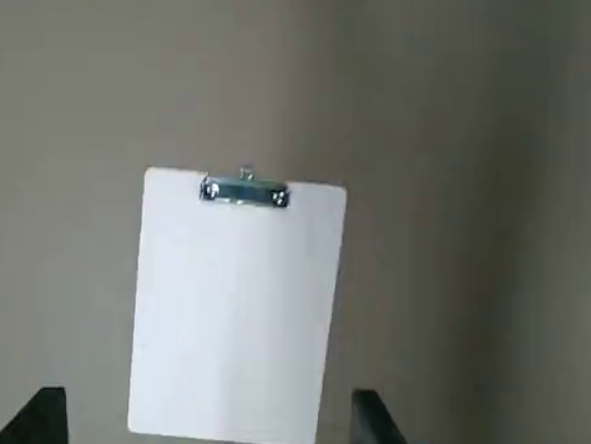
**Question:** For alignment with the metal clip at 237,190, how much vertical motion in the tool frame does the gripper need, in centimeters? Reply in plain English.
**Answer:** The metal clip at 237,190 is 5.7 cm up.

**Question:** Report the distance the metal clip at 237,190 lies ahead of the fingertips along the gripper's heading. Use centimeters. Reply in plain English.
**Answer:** 38.2 cm.

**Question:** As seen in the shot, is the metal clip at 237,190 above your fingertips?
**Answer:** Yes.

